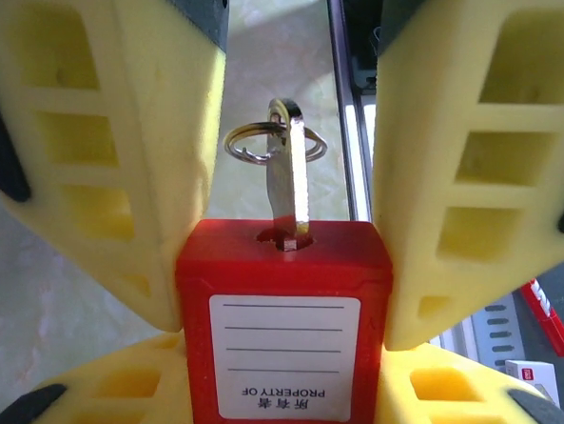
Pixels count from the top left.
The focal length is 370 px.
1. What distance is there between the surface at (x=282, y=376) and the key located at (x=288, y=179) in meters?
0.037
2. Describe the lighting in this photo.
Bright light comes from one side, leaving some surfaces glowing and others in shadow.
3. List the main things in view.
A red padlock with a white label, a silver key on a ring, yellow gripper fingers, and a pale marbled surface are in view.
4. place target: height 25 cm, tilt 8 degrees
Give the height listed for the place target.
25 cm
5. Range to the white rectangular label located at (x=283, y=355) in meters?
0.069
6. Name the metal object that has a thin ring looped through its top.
A key
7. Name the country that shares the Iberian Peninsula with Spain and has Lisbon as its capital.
That country is Portugal.
8. distance from the surface at (x=64, y=252) to the red padlock located at (x=283, y=274) in meters?
0.036
